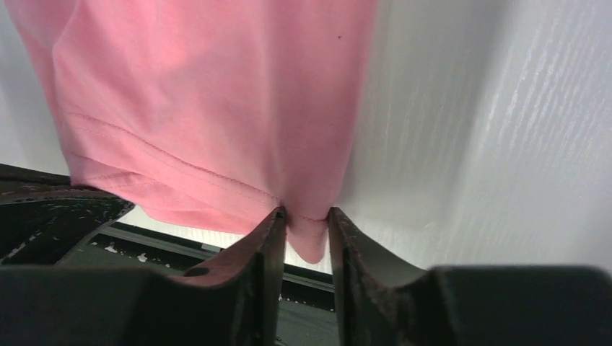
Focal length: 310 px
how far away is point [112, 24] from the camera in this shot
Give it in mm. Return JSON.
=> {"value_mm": 142}
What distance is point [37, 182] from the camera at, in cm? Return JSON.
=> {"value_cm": 15.2}
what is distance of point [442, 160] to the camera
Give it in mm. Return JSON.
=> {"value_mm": 132}
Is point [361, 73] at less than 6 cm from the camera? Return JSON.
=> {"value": false}
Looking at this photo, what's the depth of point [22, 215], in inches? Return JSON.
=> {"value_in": 5.6}
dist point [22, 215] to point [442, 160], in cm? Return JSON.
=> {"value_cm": 18.9}
